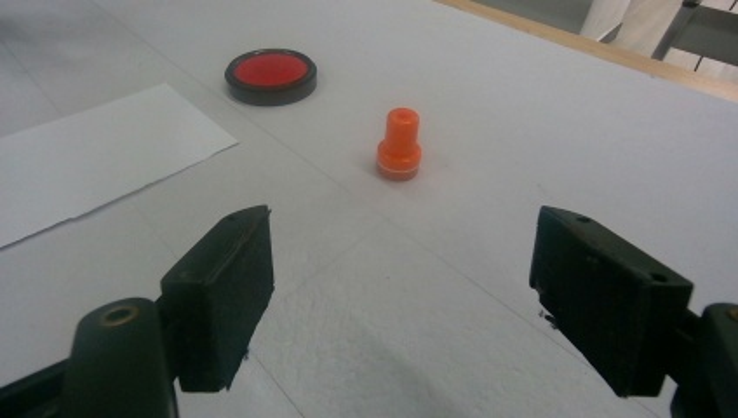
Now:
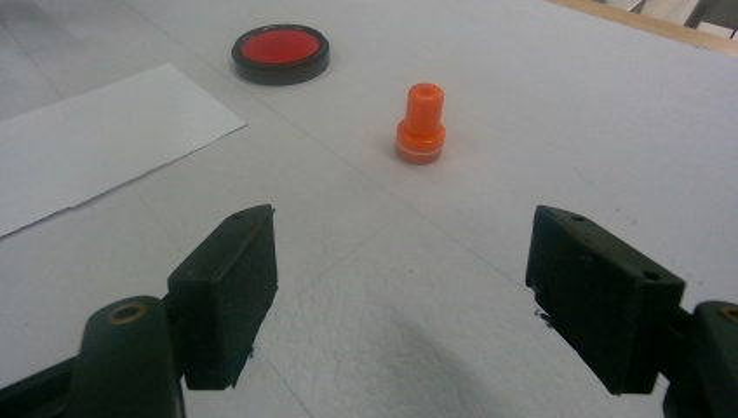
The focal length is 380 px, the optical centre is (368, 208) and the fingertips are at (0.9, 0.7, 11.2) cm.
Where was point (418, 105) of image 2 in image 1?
[396, 128]
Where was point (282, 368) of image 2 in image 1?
[270, 364]
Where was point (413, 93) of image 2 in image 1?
[391, 116]
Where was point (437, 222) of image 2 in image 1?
[413, 233]
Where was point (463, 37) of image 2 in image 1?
[441, 64]
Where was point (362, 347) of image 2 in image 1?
[342, 345]
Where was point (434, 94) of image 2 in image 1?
[411, 118]
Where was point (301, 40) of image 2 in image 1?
[291, 64]
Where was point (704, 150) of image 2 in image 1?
[654, 170]
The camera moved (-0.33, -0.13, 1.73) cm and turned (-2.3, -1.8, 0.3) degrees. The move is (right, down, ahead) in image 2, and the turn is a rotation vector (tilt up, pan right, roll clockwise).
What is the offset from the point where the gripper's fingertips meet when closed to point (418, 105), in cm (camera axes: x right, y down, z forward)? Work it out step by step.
In image 1: (396, 128)
Lens distortion: small
With the camera's turn undone = (396, 128) rotated by (2.3, 1.8, -0.3) degrees = (408, 111)
Disparity in x = 408 − 418 = -10 px
Pixels from centre = 408 − 368 = 40 px
Depth = (focal length × move right − pixels from centre × move ahead) ÷ disparity = (380 × (-0.33) − 40 × 1.73) ÷ (-10) = (-125.4 − 69.2) ÷ (-10) = -194.6 ÷ (-10) = 19.5 cm
Right of the camera = (x − centre x) × depth ÷ focal length = (418 − 368) × 19.5 ÷ 380 = 2.6 cm
Down from the camera = (y − centre y) × depth ÷ focal length = (105 − 208) × 19.5 ÷ 380 = -5.3 cm
From the fingertips = (right, down, depth) − fingertips = (2.6, -5.3, 19.5) − (0.9, 0.7, 11.2) = (1.7, -6.0, 8.3) cm
Is that point where the fingertips would close? no
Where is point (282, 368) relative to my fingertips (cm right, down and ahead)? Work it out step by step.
In image 1: (270, 364)
Lens distortion: small
With the camera's turn undone = (270, 364) rotated by (2.3, 1.8, -0.3) degrees = (285, 346)
Disparity in y = 346 − 368 = -22 px
Pixels from centre = 346 − 208 = 138 px
Depth = (focal length × move down − pixels from centre × move ahead) ÷ disparity = (380 × (-0.13) − 138 × 1.73) ÷ (-22) = (-49.4 − 238.74) ÷ (-22) = -288.14 ÷ (-22) = 13.1 cm
Right of the camera = (x − centre x) × depth ÷ focal length = (282 − 368) × 13.1 ÷ 380 = -3.0 cm
Down from the camera = (y − centre y) × depth ÷ focal length = (368 − 208) × 13.1 ÷ 380 = 5.5 cm
From the fingertips = (right, down, depth) − fingertips = (-3.0, 5.5, 13.1) − (0.9, 0.7, 11.2) = (-3.9, 4.8, 1.9) cm
Is that point where the fingertips would close? no
